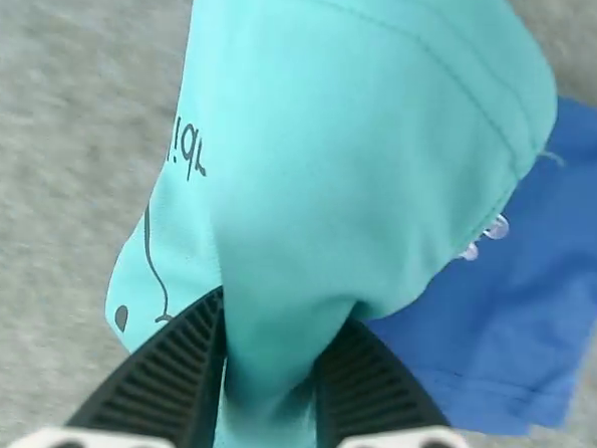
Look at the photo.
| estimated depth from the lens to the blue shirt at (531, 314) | 21.9 cm |
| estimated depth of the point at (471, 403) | 22.9 cm |
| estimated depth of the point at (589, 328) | 21.4 cm |
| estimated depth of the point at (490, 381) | 22.6 cm |
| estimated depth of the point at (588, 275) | 21.0 cm |
